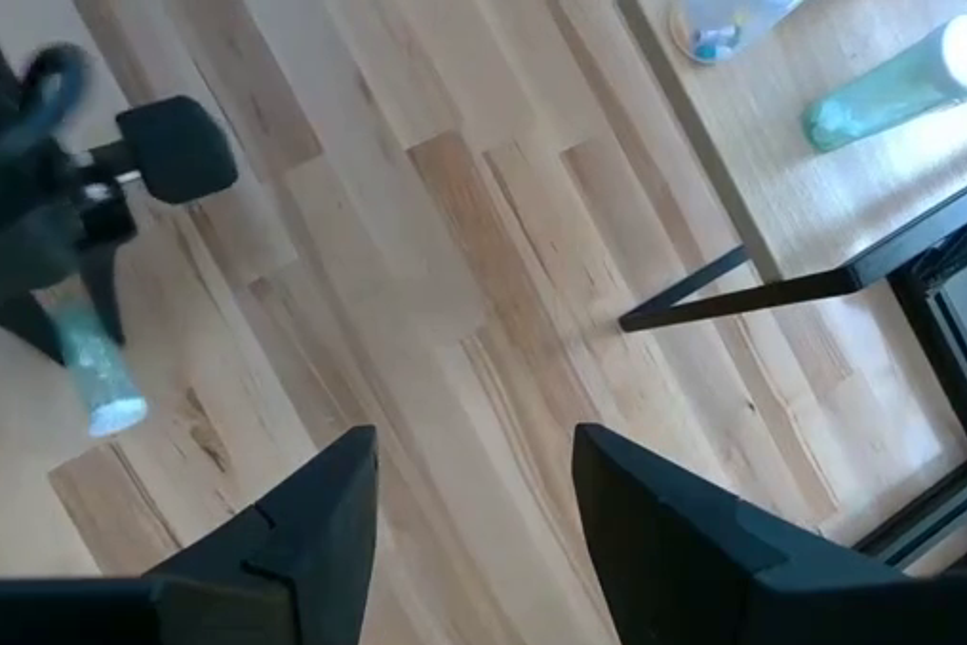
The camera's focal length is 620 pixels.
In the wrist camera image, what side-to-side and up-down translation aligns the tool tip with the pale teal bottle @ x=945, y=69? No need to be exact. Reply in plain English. 0.16 m right and 0.07 m up to line up with the pale teal bottle @ x=945, y=69.
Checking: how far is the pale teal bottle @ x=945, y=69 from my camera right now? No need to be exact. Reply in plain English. Approximately 0.20 m.
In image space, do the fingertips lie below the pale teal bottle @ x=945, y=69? Yes.
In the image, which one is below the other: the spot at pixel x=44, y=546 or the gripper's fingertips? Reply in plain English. The spot at pixel x=44, y=546 appears below the gripper's fingertips in the image.
